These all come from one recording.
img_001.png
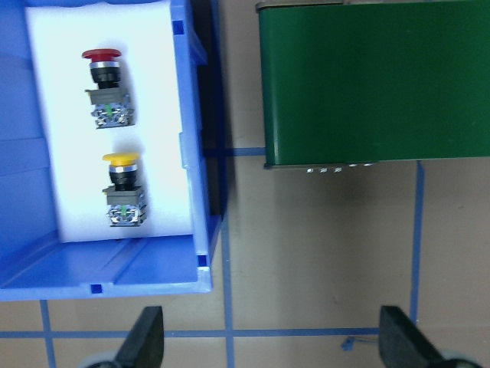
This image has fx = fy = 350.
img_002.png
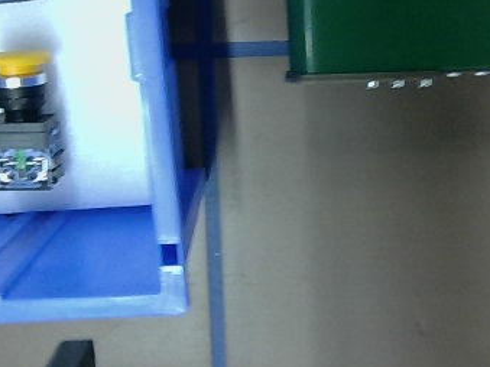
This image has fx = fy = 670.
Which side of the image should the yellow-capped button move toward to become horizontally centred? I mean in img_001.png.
right

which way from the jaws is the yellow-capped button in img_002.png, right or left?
left

